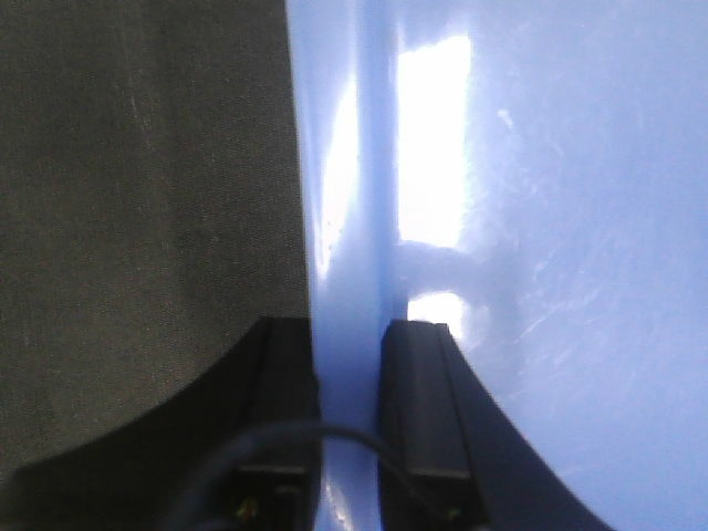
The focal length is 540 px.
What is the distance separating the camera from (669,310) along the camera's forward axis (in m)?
0.152

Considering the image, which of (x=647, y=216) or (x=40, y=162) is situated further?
(x=40, y=162)

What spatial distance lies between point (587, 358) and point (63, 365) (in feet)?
0.795

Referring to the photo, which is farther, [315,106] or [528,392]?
[528,392]

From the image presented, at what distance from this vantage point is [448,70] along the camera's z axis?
5.55 inches

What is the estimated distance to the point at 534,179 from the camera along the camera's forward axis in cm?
14.6

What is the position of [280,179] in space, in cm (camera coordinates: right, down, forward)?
(-2.9, -3.0, 27.1)

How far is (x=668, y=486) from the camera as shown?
161 millimetres

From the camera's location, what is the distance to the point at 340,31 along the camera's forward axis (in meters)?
0.101

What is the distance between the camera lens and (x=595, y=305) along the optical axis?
0.153 meters

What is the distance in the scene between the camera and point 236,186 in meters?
0.274

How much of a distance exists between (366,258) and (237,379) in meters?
0.036

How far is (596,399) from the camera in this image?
158mm

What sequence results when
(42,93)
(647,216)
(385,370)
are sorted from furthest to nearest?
(42,93)
(647,216)
(385,370)

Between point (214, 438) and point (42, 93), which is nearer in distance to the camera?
point (214, 438)

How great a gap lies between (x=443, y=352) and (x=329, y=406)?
2.2 cm

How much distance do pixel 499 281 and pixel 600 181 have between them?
0.121 feet

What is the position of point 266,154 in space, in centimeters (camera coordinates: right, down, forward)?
(-3.7, -4.3, 27.1)

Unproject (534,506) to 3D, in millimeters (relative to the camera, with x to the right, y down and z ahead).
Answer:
(22, 29, 61)

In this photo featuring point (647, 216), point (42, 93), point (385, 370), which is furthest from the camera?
point (42, 93)

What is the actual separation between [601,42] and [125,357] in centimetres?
24.7

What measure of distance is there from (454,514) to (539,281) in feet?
0.317

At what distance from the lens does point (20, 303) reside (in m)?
0.275
